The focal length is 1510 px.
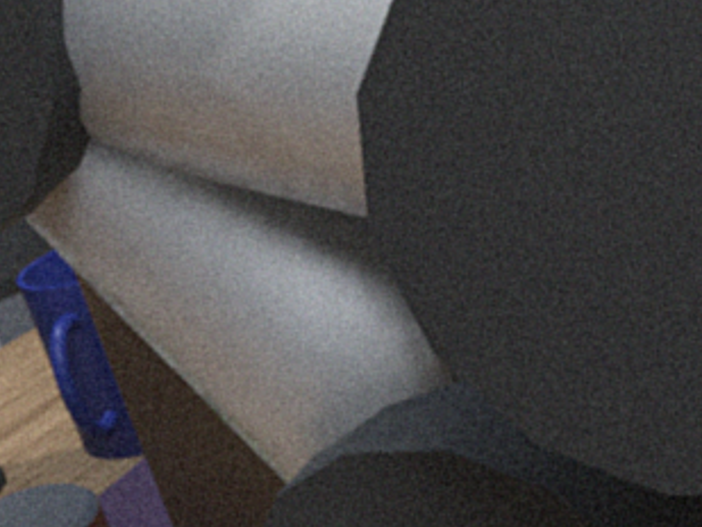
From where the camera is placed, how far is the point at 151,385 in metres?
0.712

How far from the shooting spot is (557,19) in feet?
0.705

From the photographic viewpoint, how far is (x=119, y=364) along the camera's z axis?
72.6cm

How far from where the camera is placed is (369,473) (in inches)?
12.15

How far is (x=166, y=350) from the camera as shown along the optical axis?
1.153ft

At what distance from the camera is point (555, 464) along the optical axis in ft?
0.974

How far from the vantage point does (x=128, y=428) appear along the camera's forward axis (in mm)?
906

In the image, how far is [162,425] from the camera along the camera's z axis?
2.368 feet

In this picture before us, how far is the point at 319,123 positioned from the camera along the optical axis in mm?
277
